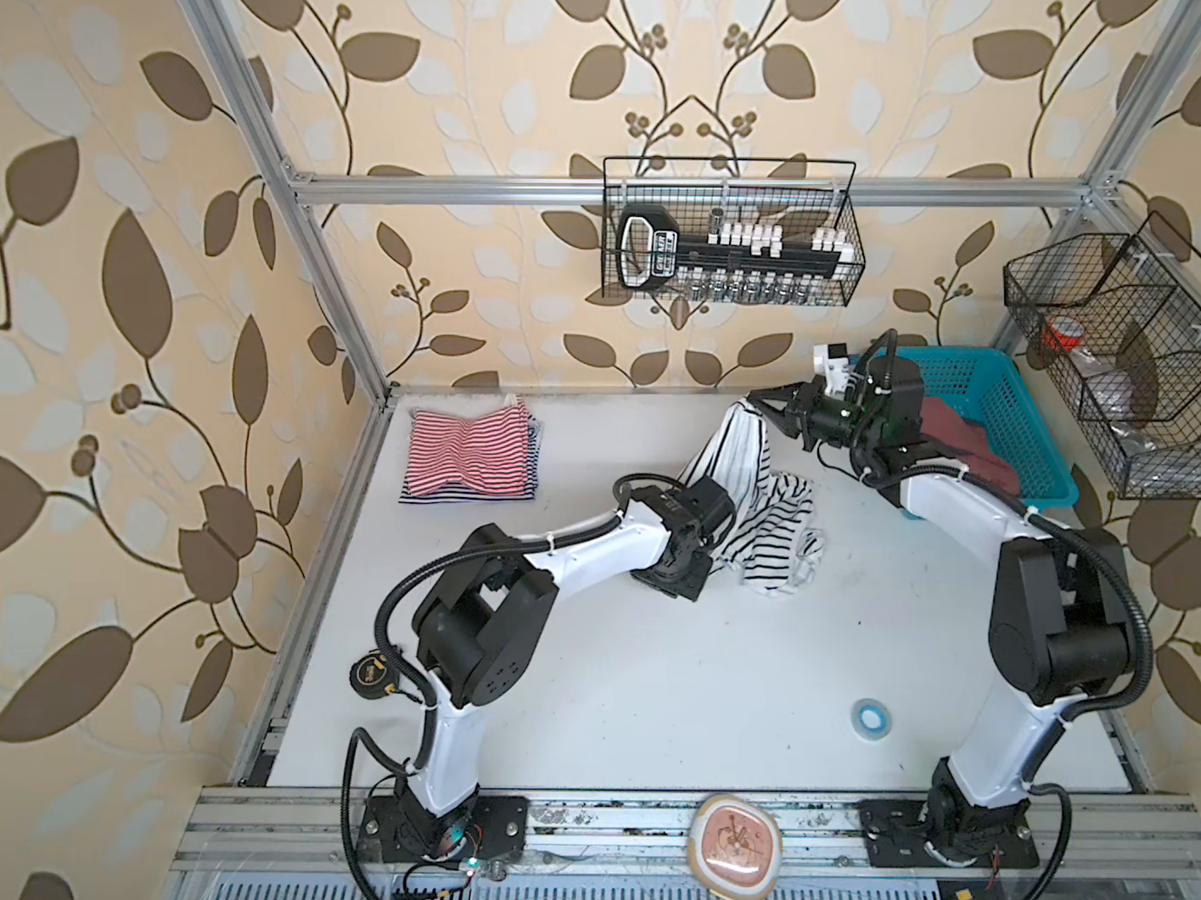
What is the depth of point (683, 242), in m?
0.84
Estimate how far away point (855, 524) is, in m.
1.03
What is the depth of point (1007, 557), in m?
0.51
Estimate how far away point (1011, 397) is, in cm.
110.8
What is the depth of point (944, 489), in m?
0.63
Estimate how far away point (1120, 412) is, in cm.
76.1
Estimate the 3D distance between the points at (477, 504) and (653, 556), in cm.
48.9
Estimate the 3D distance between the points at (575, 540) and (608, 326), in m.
0.65
